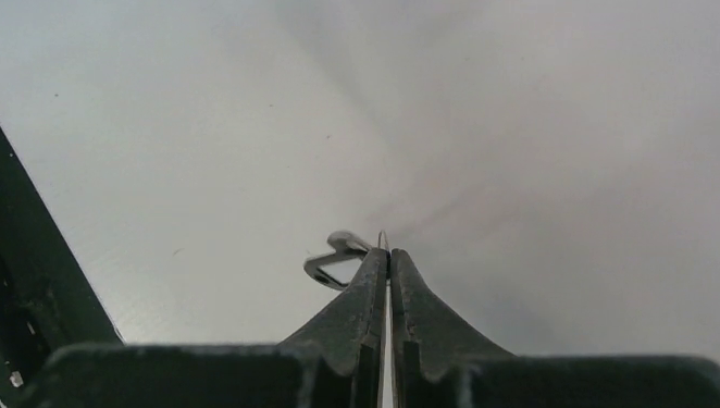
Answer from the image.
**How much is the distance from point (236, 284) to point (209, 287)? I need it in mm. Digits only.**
13

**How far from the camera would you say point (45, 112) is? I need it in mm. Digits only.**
262

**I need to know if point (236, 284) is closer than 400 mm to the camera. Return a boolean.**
true

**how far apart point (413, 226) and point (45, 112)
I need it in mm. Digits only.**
207

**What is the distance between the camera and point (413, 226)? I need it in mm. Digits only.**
233

